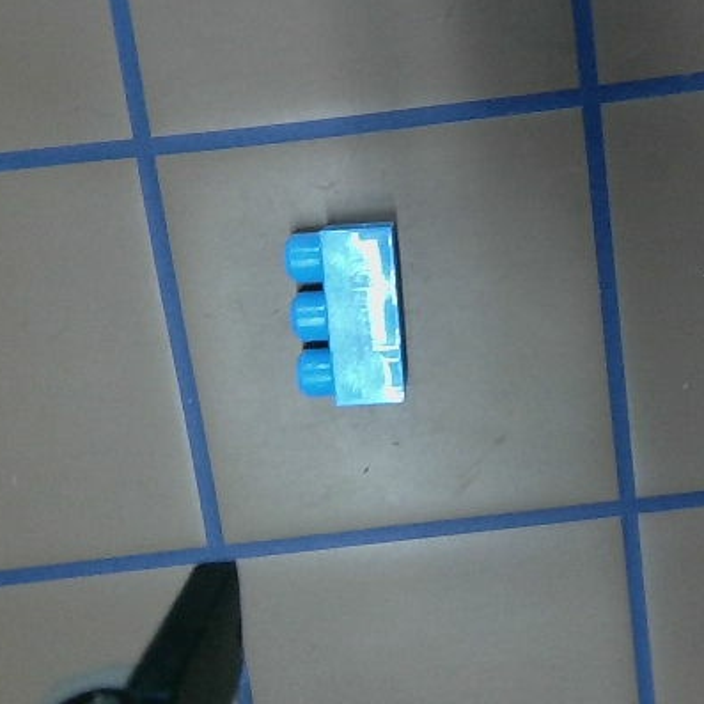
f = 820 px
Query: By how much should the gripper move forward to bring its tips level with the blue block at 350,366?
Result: 269 mm
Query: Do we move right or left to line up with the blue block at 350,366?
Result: left
